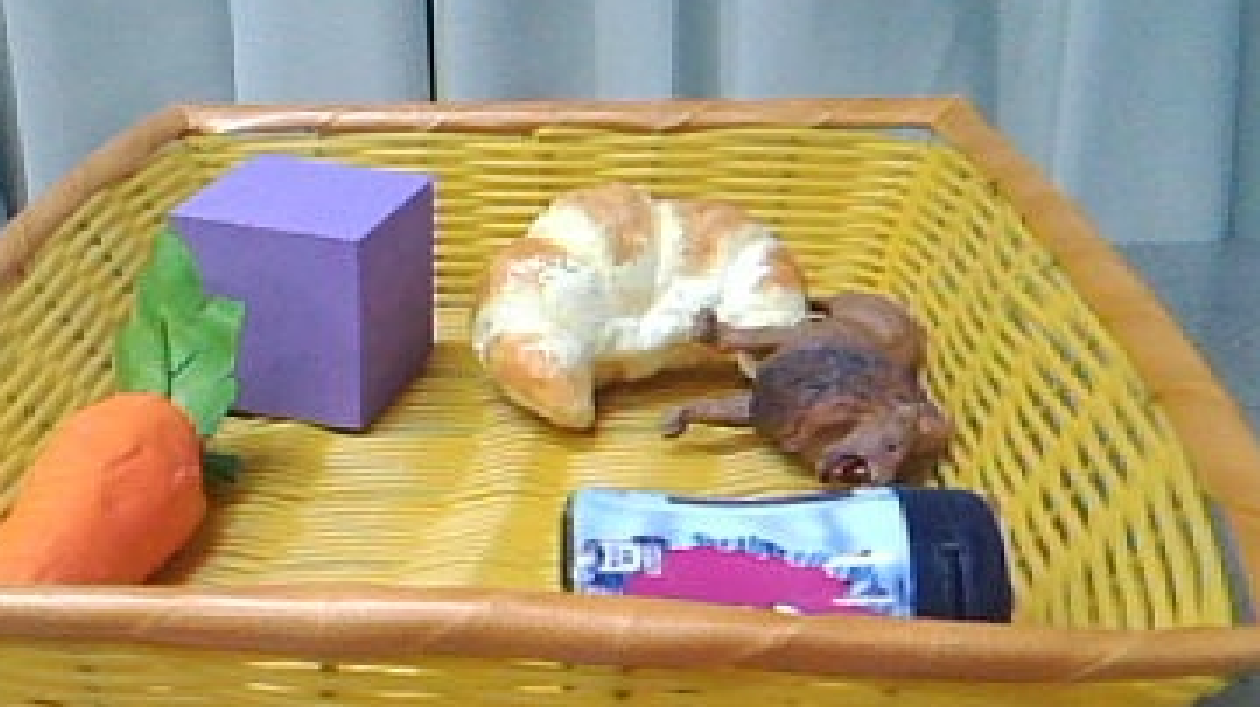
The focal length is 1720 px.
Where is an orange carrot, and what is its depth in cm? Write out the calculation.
Location: (106, 505)
Endpoints: (19, 488), (204, 488)
Size in the image = 204 - 19 = 185 px
Real size ~ 4.5 cm
Depth = focal length * real size / size in the image = 1720 * 4.5 / 185 = 41.8 cm
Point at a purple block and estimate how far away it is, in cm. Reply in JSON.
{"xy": [323, 243], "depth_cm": 47.7}
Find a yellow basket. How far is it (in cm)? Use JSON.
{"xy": [362, 670], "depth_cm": 25.9}
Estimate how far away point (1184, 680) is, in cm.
24.8
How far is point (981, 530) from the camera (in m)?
0.308
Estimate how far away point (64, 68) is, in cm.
76.1
